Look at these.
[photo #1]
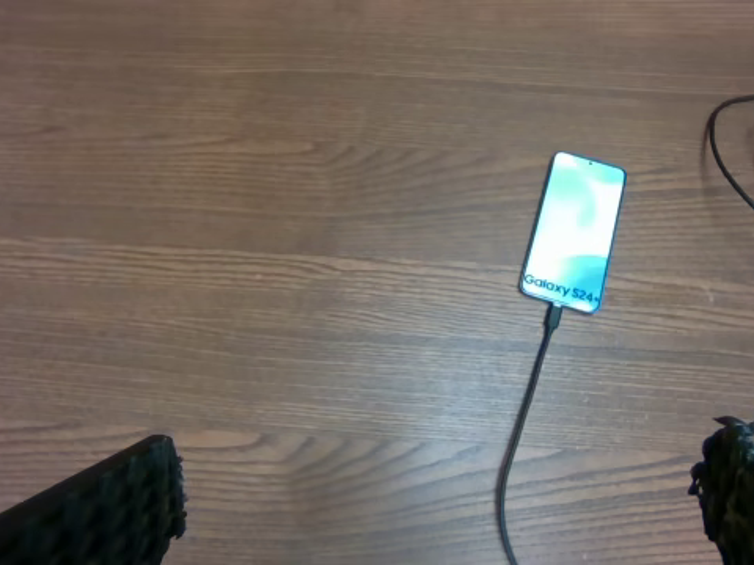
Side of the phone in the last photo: right.
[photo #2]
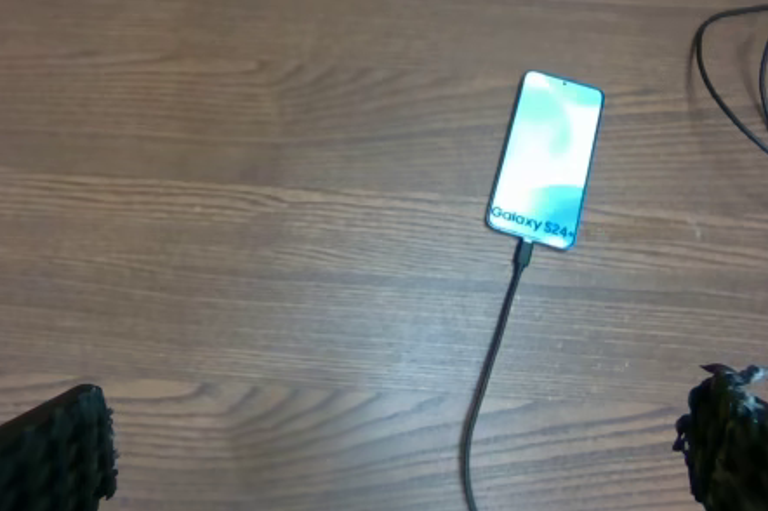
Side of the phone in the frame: right.
